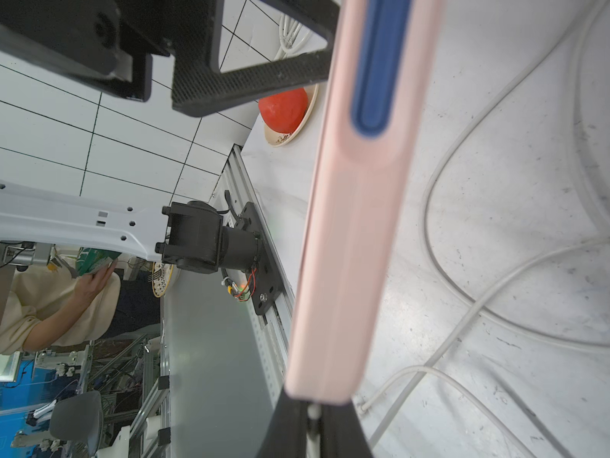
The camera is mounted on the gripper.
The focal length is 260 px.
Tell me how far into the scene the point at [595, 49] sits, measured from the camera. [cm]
16.2cm
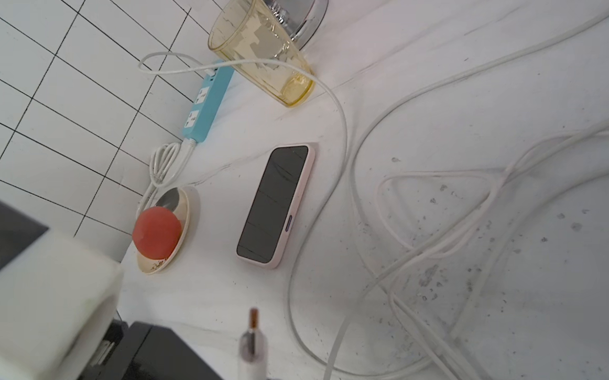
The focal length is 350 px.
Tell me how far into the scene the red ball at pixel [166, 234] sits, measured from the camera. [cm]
53.3cm
